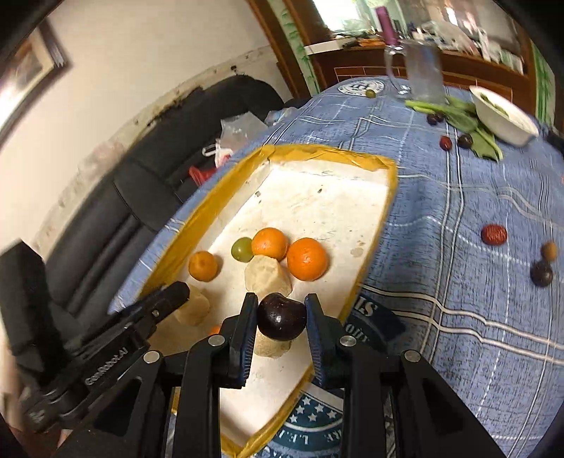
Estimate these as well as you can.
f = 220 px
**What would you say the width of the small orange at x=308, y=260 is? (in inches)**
Around 1.3 inches, I'd say.

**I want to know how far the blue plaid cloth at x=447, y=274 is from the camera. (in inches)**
Somewhere near 5.2 inches.

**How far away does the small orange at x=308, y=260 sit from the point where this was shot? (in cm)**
17.0 centimeters or so.

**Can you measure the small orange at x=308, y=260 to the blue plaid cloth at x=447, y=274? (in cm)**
Estimated: 11.7 centimeters.

